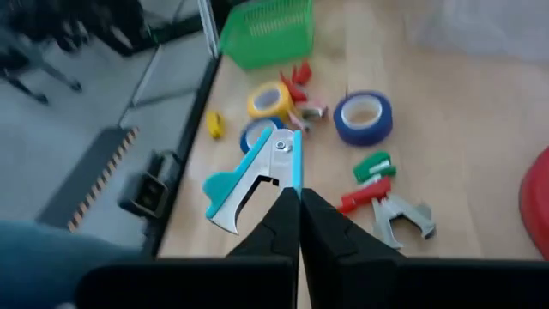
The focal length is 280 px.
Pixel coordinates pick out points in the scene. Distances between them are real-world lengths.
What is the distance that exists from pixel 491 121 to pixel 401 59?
0.431 feet

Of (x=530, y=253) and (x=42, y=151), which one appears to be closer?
(x=530, y=253)

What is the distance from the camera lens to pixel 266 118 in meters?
0.352

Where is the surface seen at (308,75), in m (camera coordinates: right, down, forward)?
(0.049, -0.110, 0.392)

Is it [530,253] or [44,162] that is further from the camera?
[44,162]

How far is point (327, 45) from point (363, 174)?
0.781ft

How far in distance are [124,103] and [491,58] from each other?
8.849 feet

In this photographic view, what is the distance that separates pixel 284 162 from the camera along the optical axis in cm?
12.3

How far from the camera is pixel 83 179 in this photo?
2008 millimetres

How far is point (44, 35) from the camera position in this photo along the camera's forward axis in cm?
50.4

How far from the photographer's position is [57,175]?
7.443 ft

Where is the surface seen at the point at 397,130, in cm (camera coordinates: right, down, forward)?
(13.2, -2.5, 29.5)

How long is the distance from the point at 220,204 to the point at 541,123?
291 millimetres

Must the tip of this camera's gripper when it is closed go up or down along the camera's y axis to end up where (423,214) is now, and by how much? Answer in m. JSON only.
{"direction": "down", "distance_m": 0.033}

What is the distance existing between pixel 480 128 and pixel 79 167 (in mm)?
2531

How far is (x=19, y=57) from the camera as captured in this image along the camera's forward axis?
2.955m

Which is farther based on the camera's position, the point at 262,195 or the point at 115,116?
the point at 115,116

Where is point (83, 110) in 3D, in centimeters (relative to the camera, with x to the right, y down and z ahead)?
(-189.5, -43.0, 275.3)

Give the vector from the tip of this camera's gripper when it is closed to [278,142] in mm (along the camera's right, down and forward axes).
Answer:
(-8, -24, 22)

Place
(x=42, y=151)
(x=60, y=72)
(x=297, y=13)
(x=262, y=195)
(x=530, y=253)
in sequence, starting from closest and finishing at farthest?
(x=530, y=253) → (x=262, y=195) → (x=297, y=13) → (x=42, y=151) → (x=60, y=72)

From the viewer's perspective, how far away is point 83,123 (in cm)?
259.8

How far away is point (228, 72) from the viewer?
490 mm

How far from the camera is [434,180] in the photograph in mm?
252

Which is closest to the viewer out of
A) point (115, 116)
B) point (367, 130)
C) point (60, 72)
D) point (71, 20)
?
point (367, 130)

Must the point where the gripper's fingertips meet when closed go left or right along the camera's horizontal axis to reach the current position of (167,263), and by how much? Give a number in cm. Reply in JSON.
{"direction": "left", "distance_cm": 2.4}

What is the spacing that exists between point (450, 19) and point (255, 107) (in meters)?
0.272

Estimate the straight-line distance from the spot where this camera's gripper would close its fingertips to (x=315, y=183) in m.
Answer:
0.194
